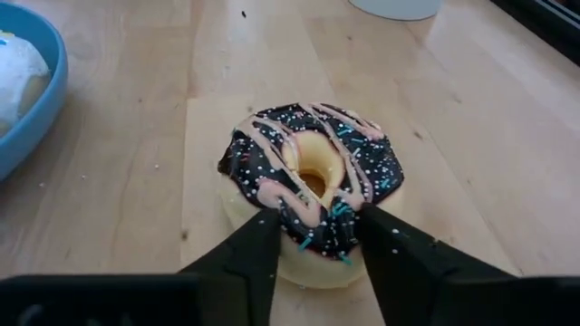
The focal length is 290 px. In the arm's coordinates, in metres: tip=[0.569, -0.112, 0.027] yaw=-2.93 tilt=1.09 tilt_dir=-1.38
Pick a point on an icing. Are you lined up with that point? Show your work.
Icing: at (319, 225)
Spot straight below the gripper: (319, 214)
Error right in the picture ~ -0.002 m
Error up in the picture ~ -0.009 m
Picture right, in the arm's axes = (cos(yaw), sin(yaw)) = (cos(-2.93), sin(-2.93)) = (-0.978, -0.210)
Picture up, in the arm's axes = (-sin(yaw), cos(yaw)) = (0.210, -0.978)
Move = error right * picture right + error up * picture up = -0.002 * (-0.978, -0.210) + (-0.009) * (0.210, -0.978) = (0.000, 0.009) m
Target = tip + move = (0.569, -0.112) + (0.000, 0.009) = (0.569, -0.103) m
Length of the move = sqrt(0.000**2 + 0.009**2) = 0.009 m
Lined up (within 0.02 m)? 0.009 < 0.02, so yes
